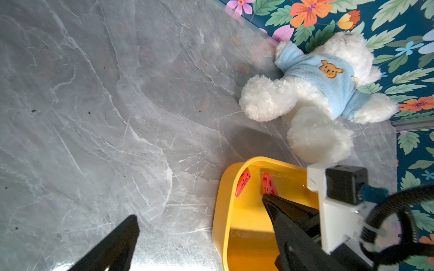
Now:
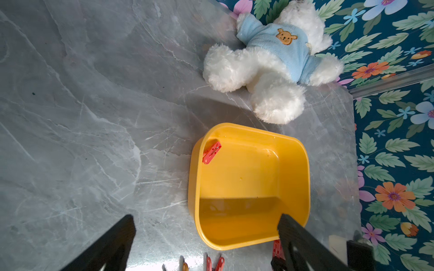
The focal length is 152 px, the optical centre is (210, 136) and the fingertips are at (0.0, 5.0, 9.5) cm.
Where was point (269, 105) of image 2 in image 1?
[310, 145]
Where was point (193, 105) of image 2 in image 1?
[225, 131]
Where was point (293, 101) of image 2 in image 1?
[339, 145]
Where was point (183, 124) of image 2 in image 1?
[214, 148]
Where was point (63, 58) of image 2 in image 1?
[117, 81]
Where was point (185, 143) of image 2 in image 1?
[214, 168]
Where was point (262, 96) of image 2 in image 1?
[304, 135]
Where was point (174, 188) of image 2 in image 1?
[200, 213]
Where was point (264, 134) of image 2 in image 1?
[299, 170]
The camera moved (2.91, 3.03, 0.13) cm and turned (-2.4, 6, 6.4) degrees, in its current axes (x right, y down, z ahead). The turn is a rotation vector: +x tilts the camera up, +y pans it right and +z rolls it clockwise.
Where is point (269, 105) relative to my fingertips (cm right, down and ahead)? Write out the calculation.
Match in image 1: (310, 145)
Lens distortion: small, but non-square pixels can throw off triangulation
Estimated depth ≈ 22.1 cm
Right of the camera ≈ 8.6 cm
Down from the camera ≈ -4.2 cm
Offset = (right, down, depth) - fingertips = (8.6, -4.2, 22.1) - (0.0, 5.0, 9.5) = (8.6, -9.2, 12.6) cm
Between the fingers? no
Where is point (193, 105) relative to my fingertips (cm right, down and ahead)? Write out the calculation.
Match in image 1: (225, 131)
Lens distortion: small, but non-square pixels can throw off triangulation
Estimated depth ≈ 27.8 cm
Right of the camera ≈ -3.2 cm
Down from the camera ≈ -5.2 cm
Offset = (right, down, depth) - fingertips = (-3.2, -5.2, 27.8) - (0.0, 5.0, 9.5) = (-3.2, -10.2, 18.3) cm
Between the fingers? no
